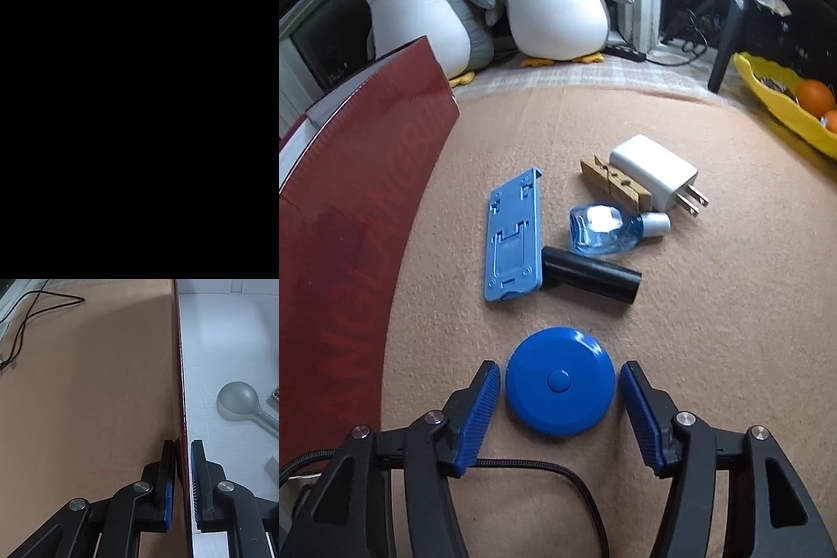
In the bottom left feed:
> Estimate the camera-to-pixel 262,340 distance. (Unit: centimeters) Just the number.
20.4
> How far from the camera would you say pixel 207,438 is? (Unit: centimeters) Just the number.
18.4
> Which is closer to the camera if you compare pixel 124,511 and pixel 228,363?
pixel 124,511
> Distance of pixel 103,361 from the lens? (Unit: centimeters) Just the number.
23.9
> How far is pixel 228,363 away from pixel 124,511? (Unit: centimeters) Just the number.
19.1
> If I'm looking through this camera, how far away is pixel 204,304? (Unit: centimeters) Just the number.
23.9
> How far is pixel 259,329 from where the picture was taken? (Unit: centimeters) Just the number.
21.0
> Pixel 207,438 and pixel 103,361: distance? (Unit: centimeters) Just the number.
14.7
